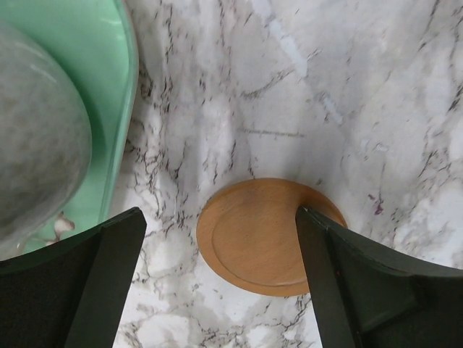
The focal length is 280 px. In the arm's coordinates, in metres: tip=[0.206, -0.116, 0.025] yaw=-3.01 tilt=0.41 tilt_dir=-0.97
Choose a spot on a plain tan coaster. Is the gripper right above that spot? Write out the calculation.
Plain tan coaster: pixel (247, 233)
Where the gripper would land: (224, 202)
Offset right in the picture ≈ 0.013 m
Offset up in the picture ≈ -0.019 m
Picture right, in the arm's axes = (cos(yaw), sin(yaw)) = (cos(-3.01), sin(-3.01)) = (-0.991, -0.131)
Picture up, in the arm's axes = (-sin(yaw), cos(yaw)) = (0.131, -0.991)
Move = offset right × picture right + offset up × picture up = 0.013 × (-0.991, -0.131) + (-0.019) × (0.131, -0.991) = (-0.015, 0.017) m
Goal = tip + move = (0.206, -0.116) + (-0.015, 0.017) = (0.191, -0.099) m
Distance to move = √((-0.015)² + 0.017²) = 0.023 m
Lined up (within 0.02 m)? 0.023 ≥ 0.02, so no
